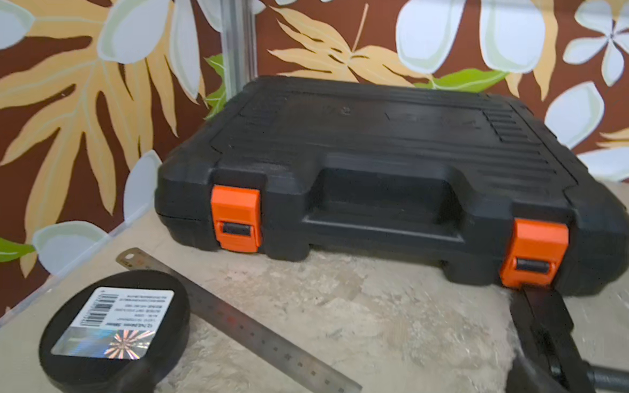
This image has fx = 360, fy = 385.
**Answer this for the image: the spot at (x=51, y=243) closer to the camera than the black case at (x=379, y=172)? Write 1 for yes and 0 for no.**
0

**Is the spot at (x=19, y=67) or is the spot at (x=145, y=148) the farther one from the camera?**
spot at (x=145, y=148)

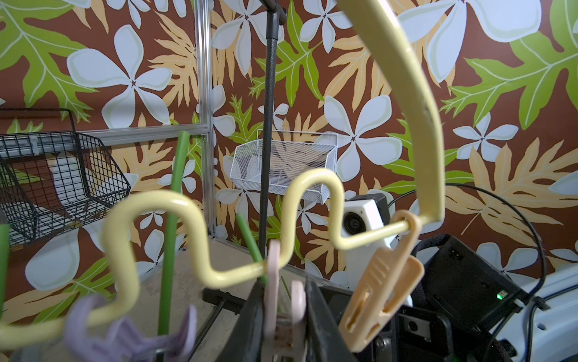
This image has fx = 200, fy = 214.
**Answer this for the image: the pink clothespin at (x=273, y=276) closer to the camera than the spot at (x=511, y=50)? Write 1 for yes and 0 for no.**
1

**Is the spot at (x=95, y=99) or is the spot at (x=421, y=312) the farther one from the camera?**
spot at (x=95, y=99)

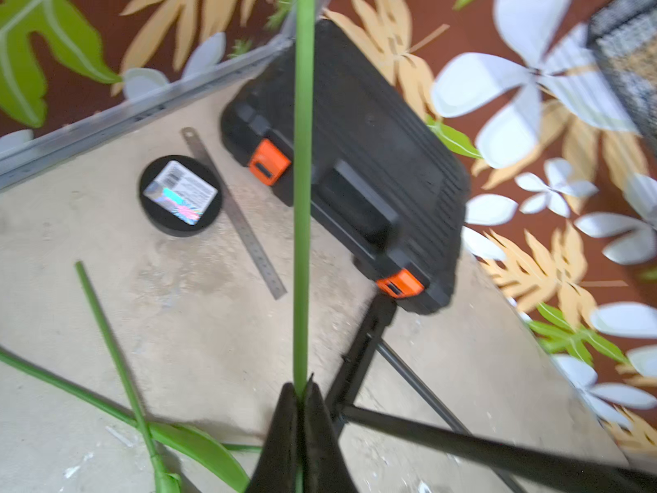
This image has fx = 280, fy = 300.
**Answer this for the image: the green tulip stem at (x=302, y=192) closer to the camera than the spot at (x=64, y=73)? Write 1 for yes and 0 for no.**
1

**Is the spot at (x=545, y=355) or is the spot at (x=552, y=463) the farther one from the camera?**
spot at (x=545, y=355)

